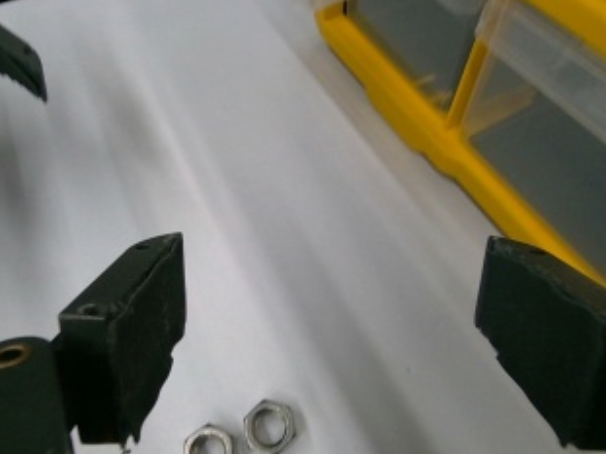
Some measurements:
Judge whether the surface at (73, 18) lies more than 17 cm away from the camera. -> yes
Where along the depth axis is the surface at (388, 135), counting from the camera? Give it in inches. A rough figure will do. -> 11 in
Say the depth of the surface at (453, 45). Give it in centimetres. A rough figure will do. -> 21 cm
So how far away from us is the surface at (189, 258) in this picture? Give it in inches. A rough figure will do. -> 9 in
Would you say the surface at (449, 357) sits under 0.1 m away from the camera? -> no
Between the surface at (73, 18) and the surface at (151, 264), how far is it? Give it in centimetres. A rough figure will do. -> 36 cm
